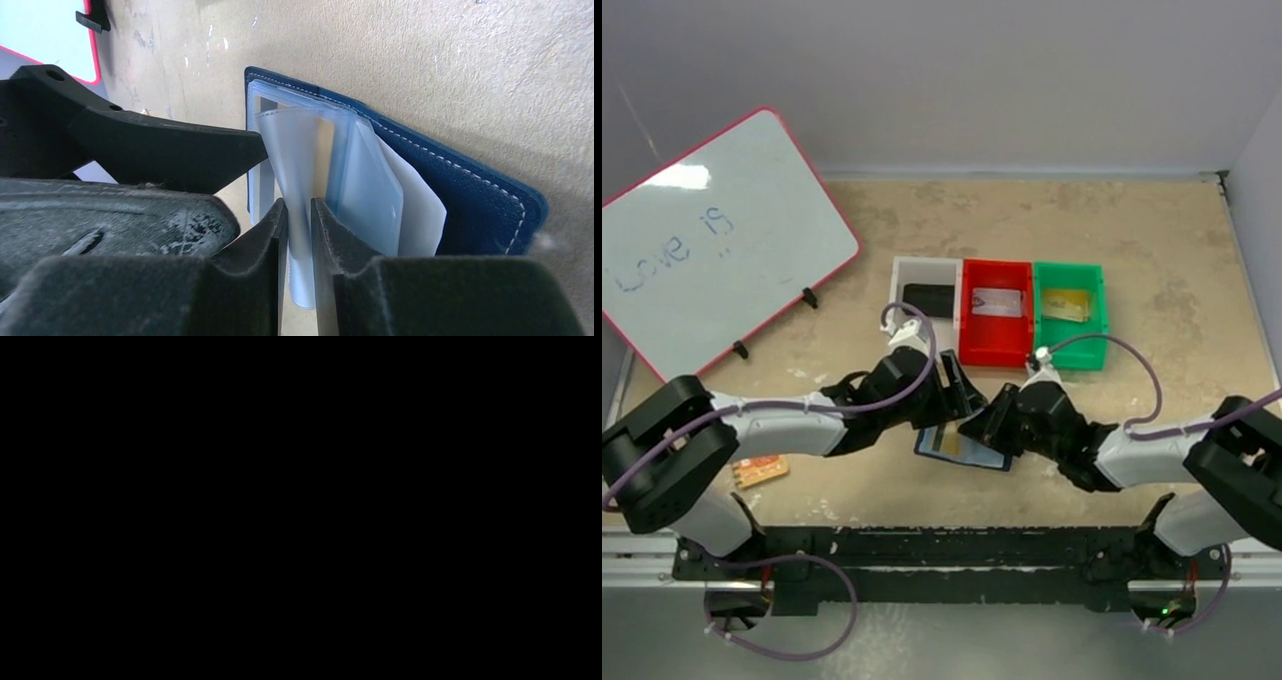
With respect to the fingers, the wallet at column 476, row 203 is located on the right.
